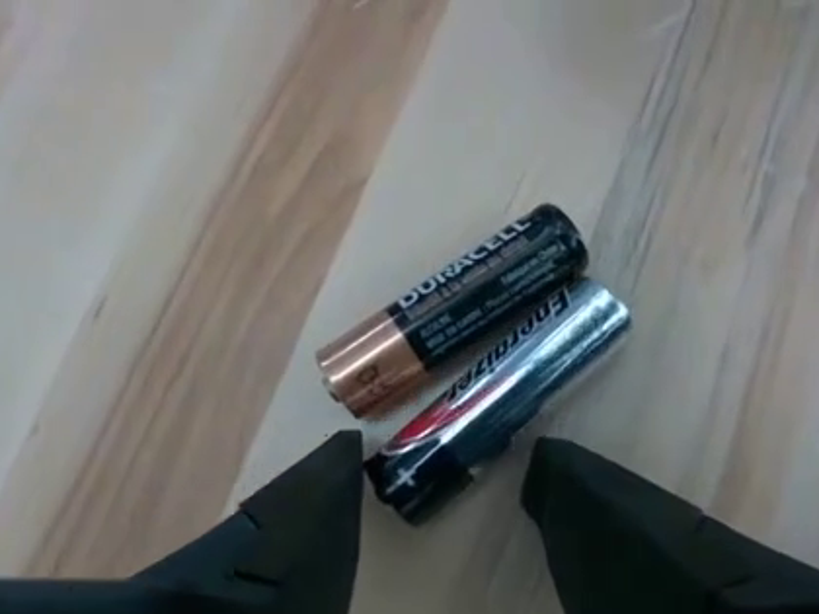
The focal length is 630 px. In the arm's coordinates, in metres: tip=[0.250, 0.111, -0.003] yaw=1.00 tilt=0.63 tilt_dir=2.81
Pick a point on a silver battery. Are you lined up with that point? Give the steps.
Silver battery: at (410, 478)
Where the gripper would land if lowered vertically: (454, 467)
Error right in the image: about -0.006 m
Error up in the image: about -0.002 m
Image right, in the arm's axes = (cos(yaw), sin(yaw)) = (cos(1.00), sin(1.00)) = (0.540, 0.841)
Image up, in the arm's axes = (-sin(yaw), cos(yaw)) = (-0.841, 0.540)
Move = error right * image right + error up * image up = -0.006 * (0.540, 0.841) + (-0.002) * (-0.841, 0.540) = (-0.002, -0.006) m
Goal = tip + move = (0.250, 0.111) + (-0.002, -0.006) = (0.248, 0.105) m
Length of the move = sqrt((-0.002)^2 + (-0.006)^2) = 0.006 m
Lined up (within 0.02 m)? 0.006 < 0.02, so yes
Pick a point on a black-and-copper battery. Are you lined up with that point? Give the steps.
Black-and-copper battery: at (449, 314)
Where the gripper would land if lowered vertically: (454, 467)
Error right in the image: about 0.001 m
Error up in the image: about 0.024 m
Image right, in the arm's axes = (cos(yaw), sin(yaw)) = (cos(1.00), sin(1.00)) = (0.540, 0.841)
Image up, in the arm's axes = (-sin(yaw), cos(yaw)) = (-0.841, 0.540)
Move = error right * image right + error up * image up = 0.001 * (0.540, 0.841) + 0.024 * (-0.841, 0.540) = (-0.020, 0.014) m
Goal = tip + move = (0.250, 0.111) + (-0.020, 0.014) = (0.230, 0.125) m
Length of the move = sqrt((-0.020)^2 + 0.014^2) = 0.024 m
Lined up (within 0.02 m)? 0.024 >= 0.02, so no
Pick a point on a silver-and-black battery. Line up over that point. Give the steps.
Silver-and-black battery: at (498, 392)
Where the gripper would land if lowered vertically: (454, 467)
Error right in the image: about 0.008 m
Error up in the image: about 0.011 m
Image right, in the arm's axes = (cos(yaw), sin(yaw)) = (cos(1.00), sin(1.00)) = (0.540, 0.841)
Image up, in the arm's axes = (-sin(yaw), cos(yaw)) = (-0.841, 0.540)
Move = error right * image right + error up * image up = 0.008 * (0.540, 0.841) + 0.011 * (-0.841, 0.540) = (-0.005, 0.013) m
Goal = tip + move = (0.250, 0.111) + (-0.005, 0.013) = (0.245, 0.124) m
Length of the move = sqrt((-0.005)^2 + 0.013^2) = 0.014 m
Lined up before the move (within 0.02 m)? 0.014 < 0.02, so yes
